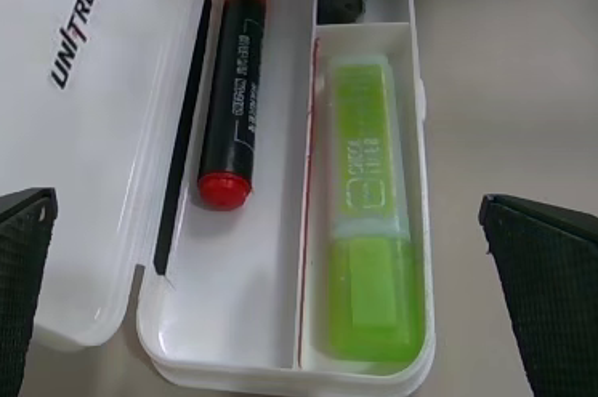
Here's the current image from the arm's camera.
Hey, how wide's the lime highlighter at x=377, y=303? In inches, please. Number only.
1.0

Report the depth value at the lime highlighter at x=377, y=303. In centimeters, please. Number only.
18.6

